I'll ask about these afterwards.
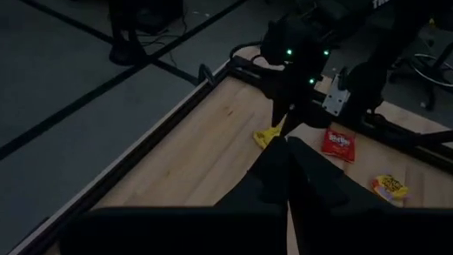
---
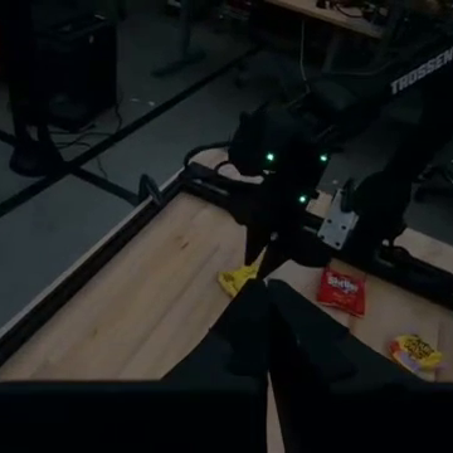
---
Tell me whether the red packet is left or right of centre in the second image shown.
right
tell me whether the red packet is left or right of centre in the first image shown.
right
